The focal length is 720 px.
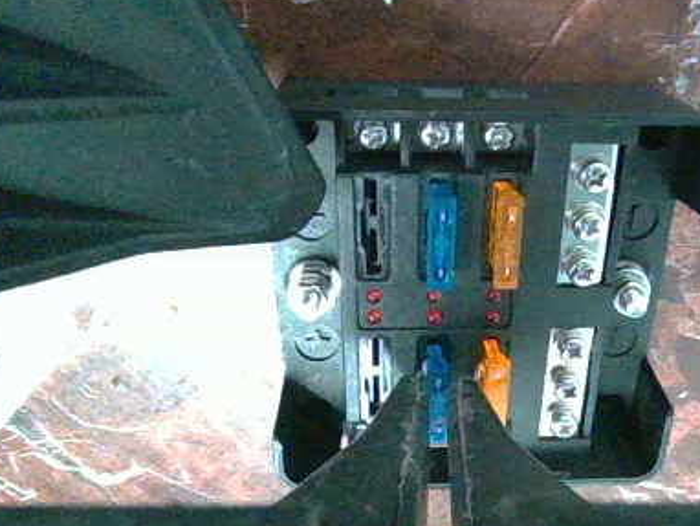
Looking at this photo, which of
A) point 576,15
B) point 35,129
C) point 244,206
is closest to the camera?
point 35,129

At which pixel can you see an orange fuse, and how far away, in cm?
(495, 372), 14.6 cm

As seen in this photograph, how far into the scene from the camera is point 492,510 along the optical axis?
0.248ft

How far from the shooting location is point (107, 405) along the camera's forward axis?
7.53 inches

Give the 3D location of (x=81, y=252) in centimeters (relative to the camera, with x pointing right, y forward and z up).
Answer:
(-3.5, 10.0, 0.1)

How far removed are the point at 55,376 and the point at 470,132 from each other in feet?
0.400

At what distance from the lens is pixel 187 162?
101 millimetres

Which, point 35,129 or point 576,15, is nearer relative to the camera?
point 35,129

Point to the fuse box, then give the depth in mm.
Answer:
[684,171], 135 mm

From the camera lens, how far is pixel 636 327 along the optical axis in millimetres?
150

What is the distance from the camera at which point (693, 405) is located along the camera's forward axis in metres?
0.183

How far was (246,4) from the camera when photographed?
149 millimetres

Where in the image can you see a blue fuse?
(435,376)

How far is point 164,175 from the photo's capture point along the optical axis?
0.331 ft

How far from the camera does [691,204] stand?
0.435 feet

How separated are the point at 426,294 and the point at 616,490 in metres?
0.099

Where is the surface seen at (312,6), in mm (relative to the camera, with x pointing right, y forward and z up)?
(-7, 148, 51)

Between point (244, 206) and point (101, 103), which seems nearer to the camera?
point (101, 103)

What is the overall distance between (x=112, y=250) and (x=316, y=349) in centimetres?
6.6
